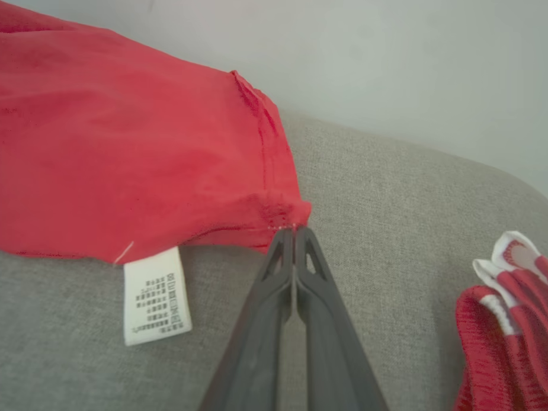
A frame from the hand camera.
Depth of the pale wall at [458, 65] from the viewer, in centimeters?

Estimated at 32.4 centimeters.

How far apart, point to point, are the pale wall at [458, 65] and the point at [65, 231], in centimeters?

I get 40.2 centimeters.

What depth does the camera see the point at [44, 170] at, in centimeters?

15.4 centimeters, roughly.

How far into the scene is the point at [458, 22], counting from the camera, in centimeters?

The point at [458, 22] sits about 29.6 centimeters away.

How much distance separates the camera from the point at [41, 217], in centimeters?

That's 14.0 centimeters.

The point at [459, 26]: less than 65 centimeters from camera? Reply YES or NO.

YES

